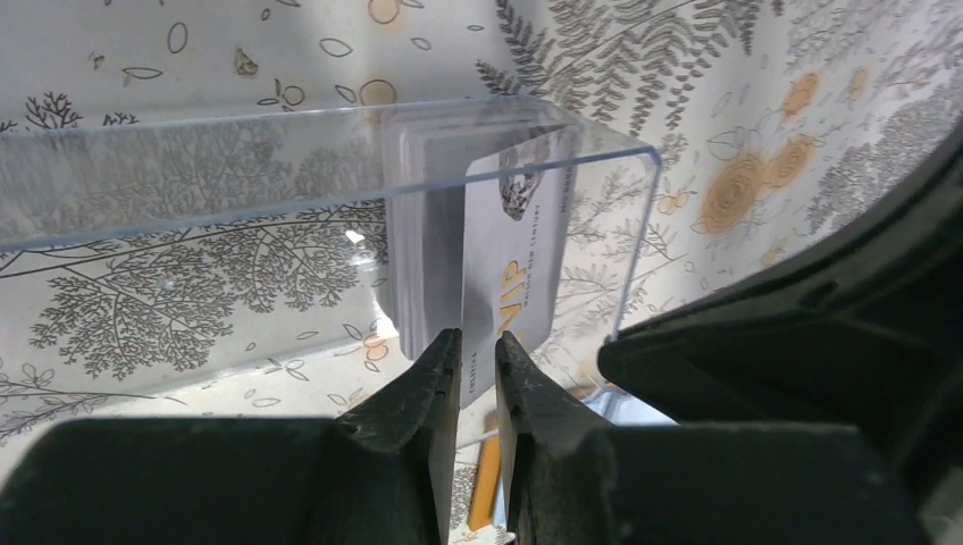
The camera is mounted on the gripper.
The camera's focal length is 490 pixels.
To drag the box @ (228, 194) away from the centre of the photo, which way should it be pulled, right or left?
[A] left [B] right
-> [A]
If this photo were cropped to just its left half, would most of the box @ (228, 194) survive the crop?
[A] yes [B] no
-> [A]
